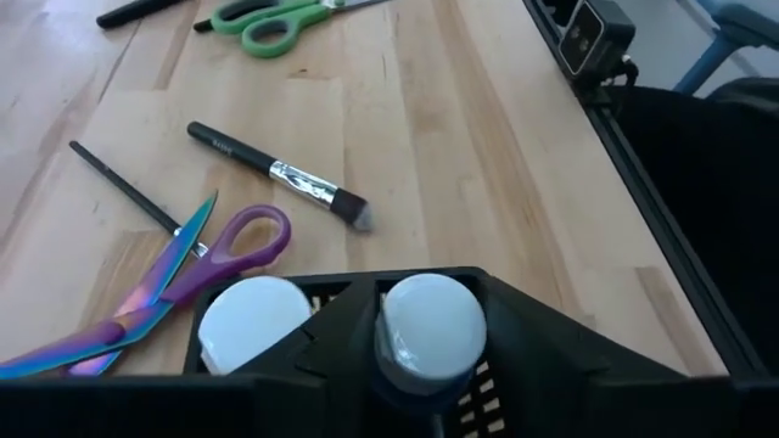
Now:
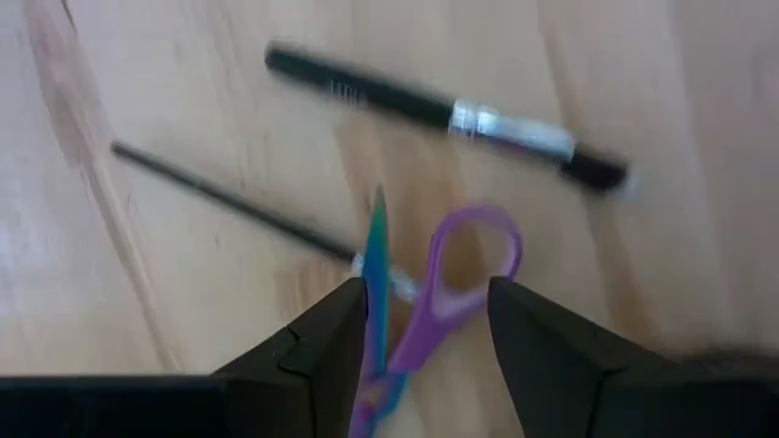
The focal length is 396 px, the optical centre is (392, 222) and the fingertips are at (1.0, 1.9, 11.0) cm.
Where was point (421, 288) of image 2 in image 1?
[211, 247]
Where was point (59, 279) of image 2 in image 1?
out of view
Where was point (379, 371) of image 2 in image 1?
[152, 300]
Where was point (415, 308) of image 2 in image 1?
[200, 258]
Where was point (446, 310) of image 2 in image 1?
[220, 260]
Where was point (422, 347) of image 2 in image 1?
[193, 284]
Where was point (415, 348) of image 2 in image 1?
[187, 284]
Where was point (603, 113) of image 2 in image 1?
[369, 186]
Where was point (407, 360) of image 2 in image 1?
[175, 292]
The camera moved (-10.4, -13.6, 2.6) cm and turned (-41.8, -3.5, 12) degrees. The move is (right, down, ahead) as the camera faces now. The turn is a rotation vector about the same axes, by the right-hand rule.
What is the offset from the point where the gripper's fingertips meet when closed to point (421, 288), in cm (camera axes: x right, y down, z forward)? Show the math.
Match in image 1: (211, 247)
Lens distortion: small
Corrected for the turn = (211, 247) rotated by (41.8, 3.5, -12) degrees = (181, -33)
Shift in y = -33 − 288 = -321 px
Pixels from centre = -33 − 222 = -255 px
Depth = (focal length × move down − pixels from centre × move ahead) ÷ shift = (396 × (-13.6) − (-255) × 2.6) ÷ (-321) = (-5385.6 − (-663)) ÷ (-321) = -4722.6 ÷ (-321) = 14.7 cm
Right of the camera = (x − centre x) × depth ÷ focal length = (421 − 392) × 14.7 ÷ 396 = 1.1 cm
Down from the camera = (y − centre y) × depth ÷ focal length = (288 − 222) × 14.7 ÷ 396 = 2.4 cm
From the fingertips = (right, down, depth) − fingertips = (1.1, 2.4, 14.7) − (1.0, 1.9, 11.0) = (0.1, 0.5, 3.7) cm
Would the fingertips close on that exact spot? no
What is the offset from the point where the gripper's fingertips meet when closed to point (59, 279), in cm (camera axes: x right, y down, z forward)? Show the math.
Match in image 1: out of view, so can't triangulate
Depth by eye ≈ 16.3 cm
Right of the camera ≈ -14.0 cm
Down from the camera ≈ 2.4 cm
From the fingertips = (right, down, depth) − fingertips = (-14.0, 2.4, 16.3) − (1.0, 1.9, 11.0) = (-15.0, 0.5, 5.3) cm
Would the fingertips close on that exact spot? no
